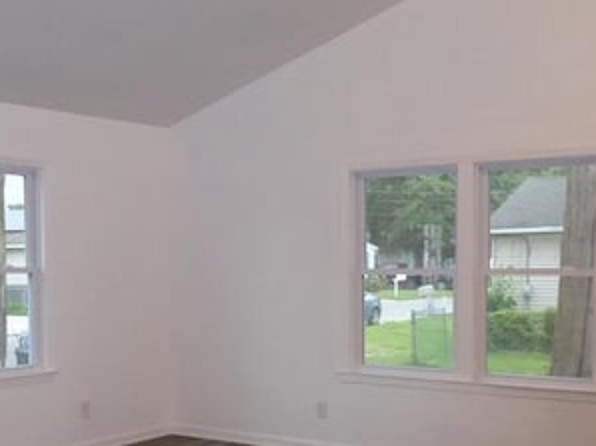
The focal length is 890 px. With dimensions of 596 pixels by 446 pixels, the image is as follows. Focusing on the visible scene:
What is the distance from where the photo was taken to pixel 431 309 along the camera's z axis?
19.3 ft

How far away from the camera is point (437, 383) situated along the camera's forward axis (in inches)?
224

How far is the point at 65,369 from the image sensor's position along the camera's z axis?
609 cm

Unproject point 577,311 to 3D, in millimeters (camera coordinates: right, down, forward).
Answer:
(1670, 529, 5310)

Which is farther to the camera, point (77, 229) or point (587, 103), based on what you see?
point (77, 229)

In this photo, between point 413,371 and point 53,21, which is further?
point 413,371

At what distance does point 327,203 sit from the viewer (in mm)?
6188

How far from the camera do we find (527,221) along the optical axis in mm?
5510

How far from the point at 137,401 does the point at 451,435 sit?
2425 mm

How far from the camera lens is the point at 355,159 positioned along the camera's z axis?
6.07 metres

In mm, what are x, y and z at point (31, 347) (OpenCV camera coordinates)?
(-1819, 846, 6018)

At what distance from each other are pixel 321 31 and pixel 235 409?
9.09ft

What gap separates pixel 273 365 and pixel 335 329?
23.7 inches

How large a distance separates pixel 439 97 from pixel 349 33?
801 millimetres

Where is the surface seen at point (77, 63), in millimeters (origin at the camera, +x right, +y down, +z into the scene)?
(-1330, -952, 5504)

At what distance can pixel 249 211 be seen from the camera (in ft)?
21.5

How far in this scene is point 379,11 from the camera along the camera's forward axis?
591cm

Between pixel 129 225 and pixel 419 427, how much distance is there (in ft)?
8.49

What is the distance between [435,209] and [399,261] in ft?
1.42

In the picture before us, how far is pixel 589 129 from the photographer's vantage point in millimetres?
5190
